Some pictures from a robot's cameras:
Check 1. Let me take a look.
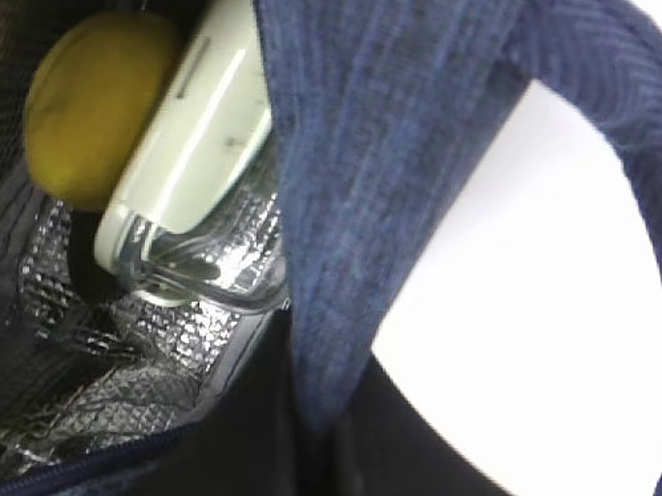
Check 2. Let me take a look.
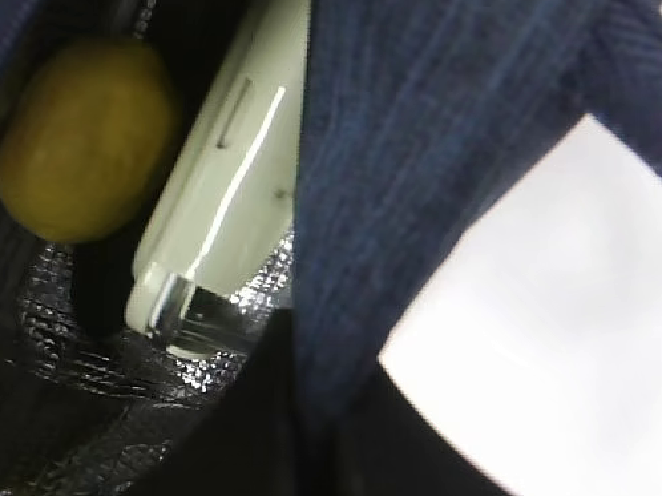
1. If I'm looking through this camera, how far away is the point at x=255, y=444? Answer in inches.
3.0
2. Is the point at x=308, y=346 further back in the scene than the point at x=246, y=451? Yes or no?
yes
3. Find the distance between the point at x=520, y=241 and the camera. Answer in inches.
11.1
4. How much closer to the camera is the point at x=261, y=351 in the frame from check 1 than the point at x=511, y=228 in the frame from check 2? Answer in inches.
7.1
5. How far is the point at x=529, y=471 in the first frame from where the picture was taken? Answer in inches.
12.3
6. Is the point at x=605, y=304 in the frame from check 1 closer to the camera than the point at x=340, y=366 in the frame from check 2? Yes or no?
no
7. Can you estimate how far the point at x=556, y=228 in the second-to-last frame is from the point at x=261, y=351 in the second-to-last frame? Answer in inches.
8.6
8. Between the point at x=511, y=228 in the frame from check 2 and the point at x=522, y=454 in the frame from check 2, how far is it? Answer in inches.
4.1
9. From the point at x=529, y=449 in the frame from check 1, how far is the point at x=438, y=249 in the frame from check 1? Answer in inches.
4.0
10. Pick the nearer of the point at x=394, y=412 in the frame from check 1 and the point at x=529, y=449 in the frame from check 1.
point at x=394, y=412 in the frame from check 1
